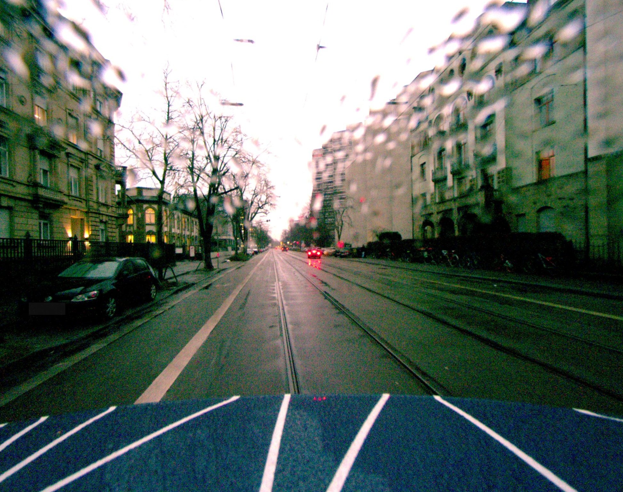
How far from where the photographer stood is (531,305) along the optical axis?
8.18 m

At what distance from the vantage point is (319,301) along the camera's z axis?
29.0 ft

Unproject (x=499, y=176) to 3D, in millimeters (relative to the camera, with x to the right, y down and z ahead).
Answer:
(13788, -5103, 22859)

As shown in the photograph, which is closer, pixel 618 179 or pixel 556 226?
pixel 618 179

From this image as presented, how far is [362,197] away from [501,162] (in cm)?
4270

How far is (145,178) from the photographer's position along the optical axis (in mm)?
12253

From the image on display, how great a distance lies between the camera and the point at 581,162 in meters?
17.6

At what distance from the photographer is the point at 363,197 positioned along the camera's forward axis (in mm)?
64707

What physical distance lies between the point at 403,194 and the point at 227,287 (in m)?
36.0

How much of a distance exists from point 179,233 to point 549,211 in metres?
43.4

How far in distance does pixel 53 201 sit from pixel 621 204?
32.1 metres

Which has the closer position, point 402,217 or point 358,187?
point 402,217

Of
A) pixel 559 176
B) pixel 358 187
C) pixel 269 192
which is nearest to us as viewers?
pixel 559 176

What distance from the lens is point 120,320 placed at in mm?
6956

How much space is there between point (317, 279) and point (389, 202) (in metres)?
39.3

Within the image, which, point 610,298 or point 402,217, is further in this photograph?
point 402,217

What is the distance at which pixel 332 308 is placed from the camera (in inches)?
310

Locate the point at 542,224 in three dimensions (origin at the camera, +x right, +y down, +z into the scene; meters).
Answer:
(14.85, -1.37, 20.18)

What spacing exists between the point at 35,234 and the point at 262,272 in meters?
14.2

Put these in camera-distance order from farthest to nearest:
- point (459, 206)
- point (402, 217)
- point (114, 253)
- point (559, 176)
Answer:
point (402, 217)
point (459, 206)
point (559, 176)
point (114, 253)

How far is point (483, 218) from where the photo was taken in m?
18.3

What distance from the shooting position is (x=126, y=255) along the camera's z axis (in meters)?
16.7

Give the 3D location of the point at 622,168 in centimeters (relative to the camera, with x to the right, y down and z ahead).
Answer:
(1529, -381, 1577)
